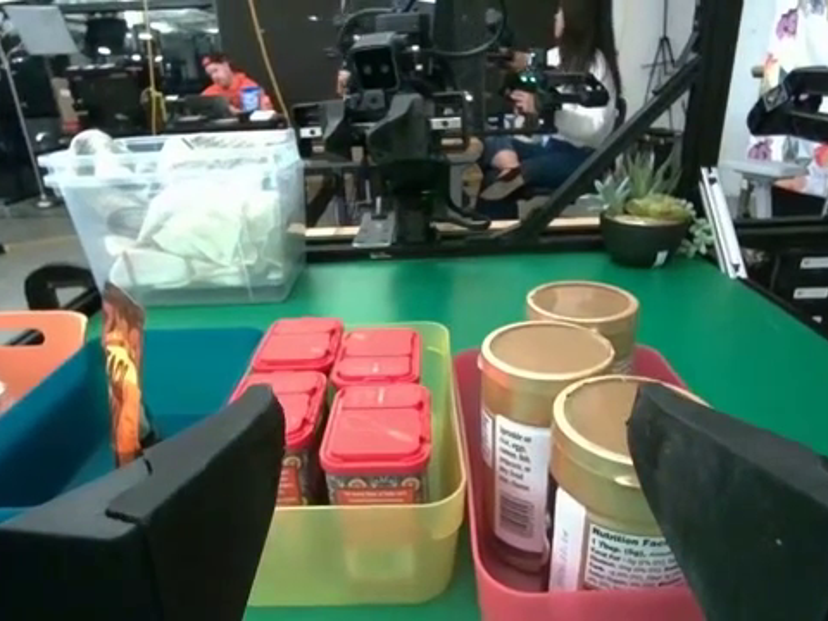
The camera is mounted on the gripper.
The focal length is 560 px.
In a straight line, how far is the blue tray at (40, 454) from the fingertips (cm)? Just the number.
32
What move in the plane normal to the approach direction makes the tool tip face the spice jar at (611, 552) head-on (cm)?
6 right and 9 down
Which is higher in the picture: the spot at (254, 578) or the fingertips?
the fingertips
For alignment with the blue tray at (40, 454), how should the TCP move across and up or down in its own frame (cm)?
23 left and 14 down
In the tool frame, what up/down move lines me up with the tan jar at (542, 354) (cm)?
5 down
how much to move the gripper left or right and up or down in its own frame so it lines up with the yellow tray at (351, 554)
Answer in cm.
3 left and 13 down
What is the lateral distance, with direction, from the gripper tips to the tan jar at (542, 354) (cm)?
5 right
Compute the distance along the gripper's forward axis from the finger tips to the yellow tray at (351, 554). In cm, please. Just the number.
11
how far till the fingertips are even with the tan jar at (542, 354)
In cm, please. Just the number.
15
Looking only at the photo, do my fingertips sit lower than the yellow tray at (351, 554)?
no
